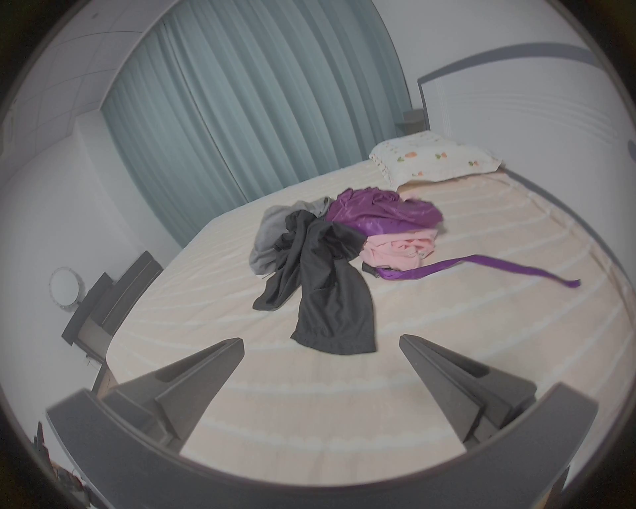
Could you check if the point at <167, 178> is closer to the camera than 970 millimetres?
No.

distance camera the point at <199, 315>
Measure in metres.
0.437 metres.

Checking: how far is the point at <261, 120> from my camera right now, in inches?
46.1 inches.

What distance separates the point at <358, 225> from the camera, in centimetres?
36.5 centimetres.

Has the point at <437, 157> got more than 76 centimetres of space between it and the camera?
No.

